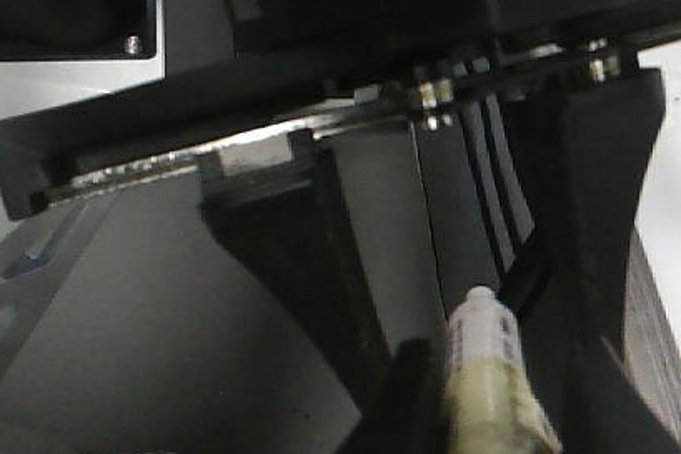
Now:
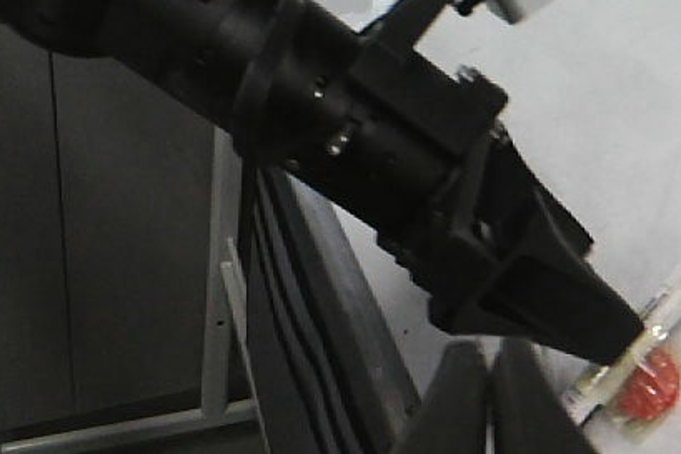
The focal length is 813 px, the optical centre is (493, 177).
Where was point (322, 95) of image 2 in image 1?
moved
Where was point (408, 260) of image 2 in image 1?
moved
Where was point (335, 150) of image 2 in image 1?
moved
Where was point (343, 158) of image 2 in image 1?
moved
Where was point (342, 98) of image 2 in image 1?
moved
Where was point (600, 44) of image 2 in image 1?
out of view
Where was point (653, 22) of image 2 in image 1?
out of view
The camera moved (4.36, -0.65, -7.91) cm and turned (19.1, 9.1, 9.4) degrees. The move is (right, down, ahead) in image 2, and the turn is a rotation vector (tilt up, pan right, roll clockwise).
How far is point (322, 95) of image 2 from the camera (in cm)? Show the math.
Match in image 1: it moved, so can't triangulate
Depth ≈ 25.8 cm
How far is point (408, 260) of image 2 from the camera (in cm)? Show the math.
Match in image 1: it moved, so can't triangulate
Depth ≈ 26.8 cm
